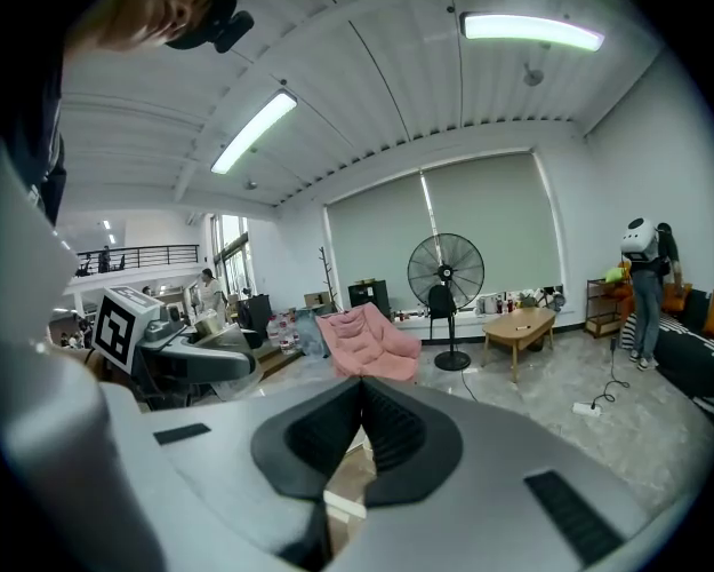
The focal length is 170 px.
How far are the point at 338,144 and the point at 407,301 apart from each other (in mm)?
2536

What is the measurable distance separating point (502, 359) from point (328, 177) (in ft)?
12.185

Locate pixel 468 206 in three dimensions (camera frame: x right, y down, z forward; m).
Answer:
(1.614, -1.164, 2.122)

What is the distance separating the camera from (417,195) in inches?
95.81

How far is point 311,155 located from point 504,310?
345.9 centimetres

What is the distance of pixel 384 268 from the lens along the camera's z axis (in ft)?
9.241

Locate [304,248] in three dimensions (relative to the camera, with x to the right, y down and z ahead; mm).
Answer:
(-1031, -730, 3286)

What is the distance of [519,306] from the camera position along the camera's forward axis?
5.909ft

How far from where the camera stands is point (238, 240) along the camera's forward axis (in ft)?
15.989

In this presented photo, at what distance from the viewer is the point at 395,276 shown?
2.746 m

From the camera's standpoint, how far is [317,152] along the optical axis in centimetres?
208.7

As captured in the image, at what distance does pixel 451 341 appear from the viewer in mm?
1848

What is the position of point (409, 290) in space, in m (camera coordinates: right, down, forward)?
(0.834, 0.063, 2.671)

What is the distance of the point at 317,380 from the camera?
2.018 meters

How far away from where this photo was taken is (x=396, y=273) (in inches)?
107.54

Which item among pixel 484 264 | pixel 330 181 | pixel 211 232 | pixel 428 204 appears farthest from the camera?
pixel 211 232

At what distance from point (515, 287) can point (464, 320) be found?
91.6cm

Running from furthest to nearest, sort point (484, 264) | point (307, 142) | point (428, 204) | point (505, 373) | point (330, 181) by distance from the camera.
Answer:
1. point (330, 181)
2. point (428, 204)
3. point (484, 264)
4. point (307, 142)
5. point (505, 373)

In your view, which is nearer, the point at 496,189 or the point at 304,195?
the point at 496,189

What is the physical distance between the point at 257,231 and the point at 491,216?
15.761ft

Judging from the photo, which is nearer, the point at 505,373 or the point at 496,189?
the point at 505,373

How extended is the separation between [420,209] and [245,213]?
3.138 m

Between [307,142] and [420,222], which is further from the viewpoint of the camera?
[420,222]
